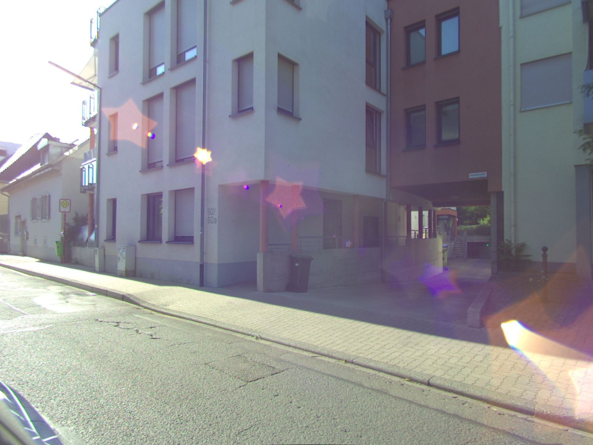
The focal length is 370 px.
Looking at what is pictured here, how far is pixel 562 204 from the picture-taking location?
32.4 ft

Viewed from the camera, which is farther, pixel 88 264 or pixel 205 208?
pixel 88 264

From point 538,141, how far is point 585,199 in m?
2.29

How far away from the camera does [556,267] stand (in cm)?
996

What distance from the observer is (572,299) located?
7.53 metres

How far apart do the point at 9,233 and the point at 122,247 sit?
20.0 m

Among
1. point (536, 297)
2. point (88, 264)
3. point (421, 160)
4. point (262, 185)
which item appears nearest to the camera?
point (536, 297)

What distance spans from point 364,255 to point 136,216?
7.85 meters

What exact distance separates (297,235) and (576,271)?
757 centimetres

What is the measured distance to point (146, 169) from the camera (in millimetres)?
12932

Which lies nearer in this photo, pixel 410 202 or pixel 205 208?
pixel 205 208

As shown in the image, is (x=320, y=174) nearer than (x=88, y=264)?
Yes

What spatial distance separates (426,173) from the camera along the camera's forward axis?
1251 centimetres

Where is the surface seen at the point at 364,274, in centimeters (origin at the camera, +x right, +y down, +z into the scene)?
(229, 171, 1239)

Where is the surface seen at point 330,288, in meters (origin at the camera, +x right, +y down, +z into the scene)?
(1.02, 1.89, 10.94)

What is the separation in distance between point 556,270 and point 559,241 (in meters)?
0.76

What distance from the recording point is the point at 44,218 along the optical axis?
21199 millimetres

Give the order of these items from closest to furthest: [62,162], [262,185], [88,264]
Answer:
[262,185]
[88,264]
[62,162]

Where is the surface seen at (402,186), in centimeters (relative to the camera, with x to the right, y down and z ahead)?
(382, -124, 1309)

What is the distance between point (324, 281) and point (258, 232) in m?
2.41

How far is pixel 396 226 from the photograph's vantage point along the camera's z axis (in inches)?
746

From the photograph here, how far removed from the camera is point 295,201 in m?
9.92

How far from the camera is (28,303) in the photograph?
9.77 m
